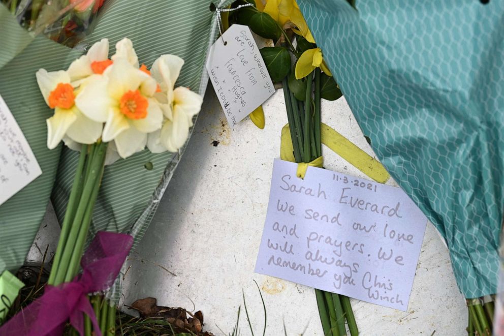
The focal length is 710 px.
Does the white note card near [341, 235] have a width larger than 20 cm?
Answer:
No
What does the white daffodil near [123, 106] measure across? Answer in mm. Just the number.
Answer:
59
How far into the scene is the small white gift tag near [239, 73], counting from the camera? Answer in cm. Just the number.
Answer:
60.3
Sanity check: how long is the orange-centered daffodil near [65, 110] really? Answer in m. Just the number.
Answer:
0.057
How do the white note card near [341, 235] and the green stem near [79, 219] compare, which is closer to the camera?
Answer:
green stem
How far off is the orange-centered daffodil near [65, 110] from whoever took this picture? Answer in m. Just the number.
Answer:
0.486
